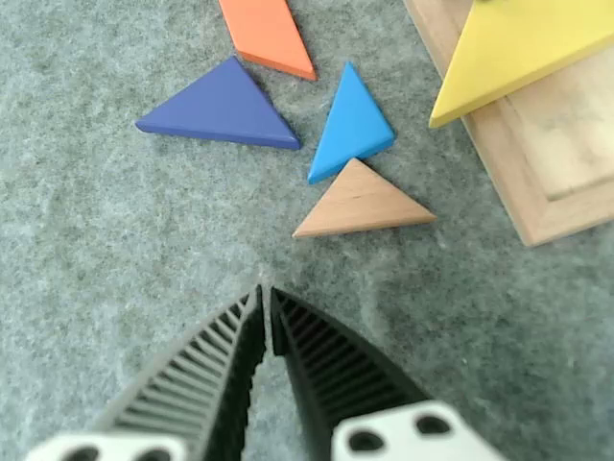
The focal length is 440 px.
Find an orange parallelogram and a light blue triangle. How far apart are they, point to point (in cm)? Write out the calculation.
Orange parallelogram: at (266, 34), depth ≈ 16.8 cm
Light blue triangle: at (353, 123), depth ≈ 15.2 cm
Difference in the image plane ≈ 4.9 cm
Depth difference = 16.8 − 15.2 = 1.6 cm
Distance = √(difference in the image plane² + depth difference²) = √(4.9² + 1.6²) = 5.2 cm
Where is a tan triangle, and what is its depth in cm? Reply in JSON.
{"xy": [363, 204], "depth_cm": 14.4}
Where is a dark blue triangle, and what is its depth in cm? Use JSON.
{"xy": [223, 105], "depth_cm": 16.0}
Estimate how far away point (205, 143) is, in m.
0.167
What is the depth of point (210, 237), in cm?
15.9
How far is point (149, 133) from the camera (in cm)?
17.2
